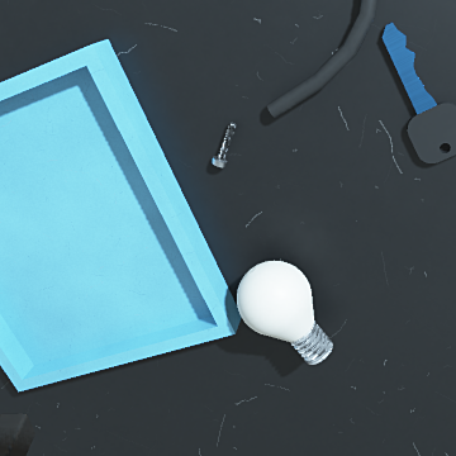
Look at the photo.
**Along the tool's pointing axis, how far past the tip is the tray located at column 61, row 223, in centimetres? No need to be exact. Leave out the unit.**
12

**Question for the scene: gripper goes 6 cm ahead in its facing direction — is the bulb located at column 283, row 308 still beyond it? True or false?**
True.

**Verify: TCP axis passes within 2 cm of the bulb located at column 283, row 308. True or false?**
False.

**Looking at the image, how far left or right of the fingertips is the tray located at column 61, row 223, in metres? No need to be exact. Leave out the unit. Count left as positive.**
0.09

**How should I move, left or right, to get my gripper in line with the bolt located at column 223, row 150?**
left

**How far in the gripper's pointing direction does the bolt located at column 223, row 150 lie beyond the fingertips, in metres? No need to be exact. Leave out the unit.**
0.12

